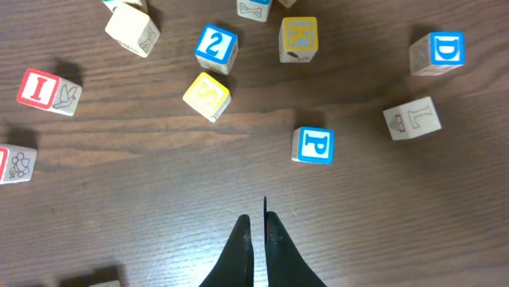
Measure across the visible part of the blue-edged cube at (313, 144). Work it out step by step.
Real size ≈ 3.0 cm
Opposite edges: (312, 163), (315, 127)
Size in pixels = sqrt((315 - 312)^2 + (163 - 127)^2) = 36 px
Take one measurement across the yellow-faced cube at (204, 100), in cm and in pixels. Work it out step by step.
Real size ≈ 3.0 cm
Opposite edges: (197, 111), (218, 83)
Size in pixels = sqrt((218 - 197)^2 + (111 - 83)^2) = 35 px
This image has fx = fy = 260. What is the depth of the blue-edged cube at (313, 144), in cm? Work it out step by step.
Distance = focal length * real size / size in pixels = 260 * 3.0 / 36 = 21.7 cm
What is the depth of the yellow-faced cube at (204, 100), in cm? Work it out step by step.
Distance = focal length * real size / size in pixels = 260 * 3.0 / 35 = 22.3 cm
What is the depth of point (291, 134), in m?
0.249
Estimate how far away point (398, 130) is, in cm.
23.5
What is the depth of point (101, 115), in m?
0.245
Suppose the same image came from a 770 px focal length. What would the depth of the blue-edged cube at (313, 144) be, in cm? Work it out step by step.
Distance = focal length * real size / size in pixels = 770 * 3.0 / 36 = 64.2 cm
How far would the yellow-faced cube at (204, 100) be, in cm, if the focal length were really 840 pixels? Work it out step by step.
Distance = focal length * real size / size in pixels = 840 * 3.0 / 35 = 72.0 cm
